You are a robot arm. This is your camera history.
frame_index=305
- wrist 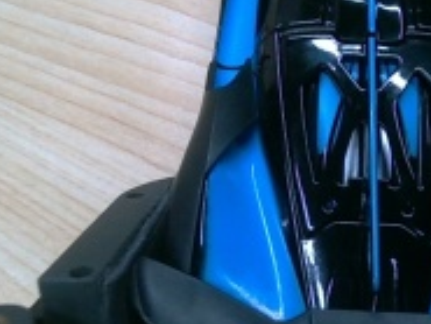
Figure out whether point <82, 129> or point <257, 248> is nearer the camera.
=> Point <257, 248>
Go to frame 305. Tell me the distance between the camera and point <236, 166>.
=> ~7.6 cm
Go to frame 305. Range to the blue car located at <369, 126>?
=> ~7.3 cm
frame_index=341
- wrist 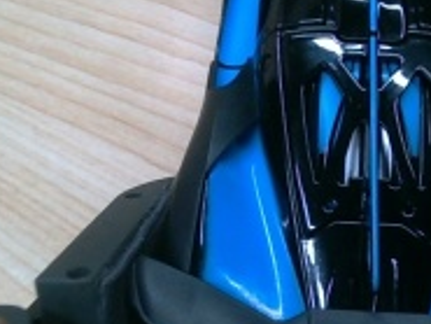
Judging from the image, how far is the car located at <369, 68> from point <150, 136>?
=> ~6.5 cm
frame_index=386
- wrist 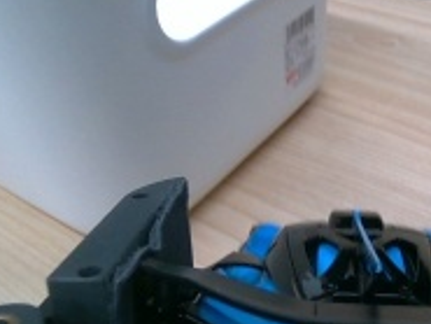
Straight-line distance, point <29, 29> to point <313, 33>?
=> ~13.6 cm
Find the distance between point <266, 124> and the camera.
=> ~24.6 cm
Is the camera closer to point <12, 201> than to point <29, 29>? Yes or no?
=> No
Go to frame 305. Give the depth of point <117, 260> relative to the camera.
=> ~6.9 cm
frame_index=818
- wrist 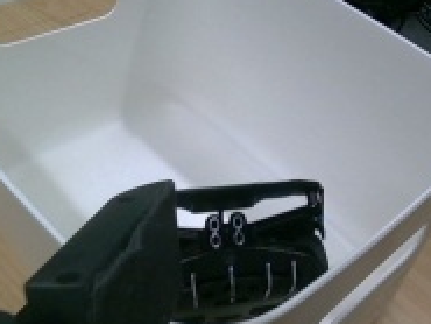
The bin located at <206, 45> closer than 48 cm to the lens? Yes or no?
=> Yes
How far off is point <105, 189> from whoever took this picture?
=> ~35.6 cm
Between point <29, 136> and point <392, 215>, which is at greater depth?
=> Point <29, 136>
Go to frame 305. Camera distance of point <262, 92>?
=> ~8.1 cm
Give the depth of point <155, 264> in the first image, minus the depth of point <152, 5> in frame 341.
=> -8.3 cm
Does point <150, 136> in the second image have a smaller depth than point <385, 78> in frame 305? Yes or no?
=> No
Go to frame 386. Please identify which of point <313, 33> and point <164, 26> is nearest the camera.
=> Point <164, 26>
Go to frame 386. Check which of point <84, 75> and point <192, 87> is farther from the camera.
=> Point <192, 87>
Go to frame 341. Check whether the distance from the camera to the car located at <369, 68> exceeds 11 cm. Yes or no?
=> No
